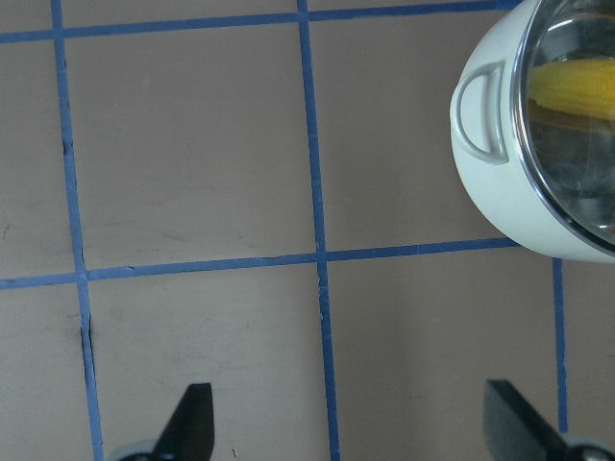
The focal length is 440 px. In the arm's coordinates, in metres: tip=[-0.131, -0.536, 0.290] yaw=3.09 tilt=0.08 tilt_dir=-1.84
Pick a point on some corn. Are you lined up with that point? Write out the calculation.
Corn: at (571, 86)
Spot straight below the gripper: (318, 280)
Error right in the image ≈ 0.204 m
Error up in the image ≈ 0.166 m
Image right, in the arm's axes = (cos(yaw), sin(yaw)) = (cos(3.09), sin(3.09)) = (-0.999, 0.052)
Image up, in the arm's axes = (-sin(yaw), cos(yaw)) = (-0.052, -0.999)
Move = error right × image right + error up × image up = 0.204 × (-0.999, 0.052) + 0.166 × (-0.052, -0.999) = (-0.212, -0.155) m
Goal = tip + move = (-0.131, -0.536) + (-0.212, -0.155) = (-0.343, -0.691) m
Distance to move = √((-0.212)² + (-0.155)²) = 0.263 m
Lined up (within 0.02 m)? 0.263 ≥ 0.02, so no
